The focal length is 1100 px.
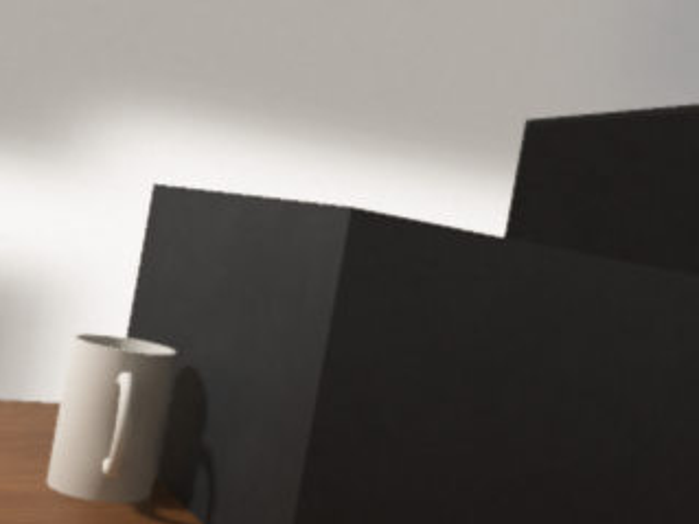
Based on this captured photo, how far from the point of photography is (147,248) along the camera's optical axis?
93.6cm

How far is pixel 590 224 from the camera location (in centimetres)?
125.3

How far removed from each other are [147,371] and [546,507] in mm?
276

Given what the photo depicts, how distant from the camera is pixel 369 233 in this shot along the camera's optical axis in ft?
1.97

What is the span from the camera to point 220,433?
28.21 inches

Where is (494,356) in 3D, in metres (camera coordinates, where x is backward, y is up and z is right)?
(-0.643, -0.055, 0.085)

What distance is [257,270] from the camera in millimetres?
702

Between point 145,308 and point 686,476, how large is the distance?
0.45 metres

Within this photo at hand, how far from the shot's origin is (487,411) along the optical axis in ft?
2.12

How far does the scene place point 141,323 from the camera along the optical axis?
919 millimetres

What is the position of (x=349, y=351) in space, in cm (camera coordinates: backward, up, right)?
(-60.2, -5.0, 0.0)

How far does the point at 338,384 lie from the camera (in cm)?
60.1
